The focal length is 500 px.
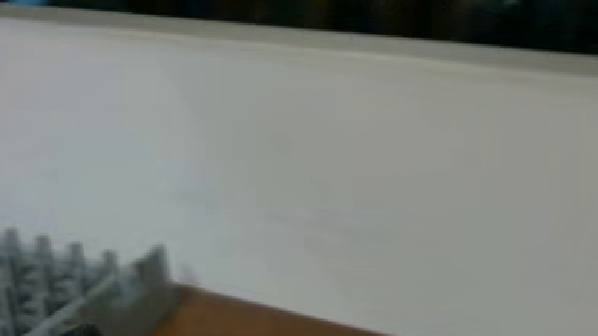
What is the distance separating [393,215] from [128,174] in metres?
0.385

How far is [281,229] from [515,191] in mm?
301

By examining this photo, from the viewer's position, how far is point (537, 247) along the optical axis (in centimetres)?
54.5

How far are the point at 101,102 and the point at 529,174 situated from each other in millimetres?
566

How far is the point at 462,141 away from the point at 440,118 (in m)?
0.035

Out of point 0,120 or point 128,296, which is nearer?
point 128,296

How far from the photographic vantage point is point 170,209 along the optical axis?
0.725 meters

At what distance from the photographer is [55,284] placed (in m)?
0.724

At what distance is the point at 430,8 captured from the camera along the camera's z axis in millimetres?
568

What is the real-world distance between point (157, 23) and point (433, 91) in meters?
0.374

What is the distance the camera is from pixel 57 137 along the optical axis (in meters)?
0.765

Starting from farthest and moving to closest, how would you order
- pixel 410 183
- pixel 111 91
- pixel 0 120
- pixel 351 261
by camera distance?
pixel 0 120, pixel 111 91, pixel 351 261, pixel 410 183

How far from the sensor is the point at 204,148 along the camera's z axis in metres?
0.676

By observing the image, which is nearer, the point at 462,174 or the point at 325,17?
the point at 462,174

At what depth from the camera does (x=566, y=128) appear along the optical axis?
0.502 metres

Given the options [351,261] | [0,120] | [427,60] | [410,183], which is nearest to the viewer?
[427,60]

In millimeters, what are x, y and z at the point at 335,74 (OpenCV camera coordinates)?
(43, -108, 582)

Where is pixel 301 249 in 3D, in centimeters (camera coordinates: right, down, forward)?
(0.5, 10.9, 66.4)

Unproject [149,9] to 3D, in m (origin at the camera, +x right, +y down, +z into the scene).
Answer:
(-0.203, -0.217, 0.715)

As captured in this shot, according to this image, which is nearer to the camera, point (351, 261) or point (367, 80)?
point (367, 80)

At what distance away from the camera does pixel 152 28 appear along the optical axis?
2.204 ft

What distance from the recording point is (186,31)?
0.656 m

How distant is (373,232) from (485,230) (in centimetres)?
13.6
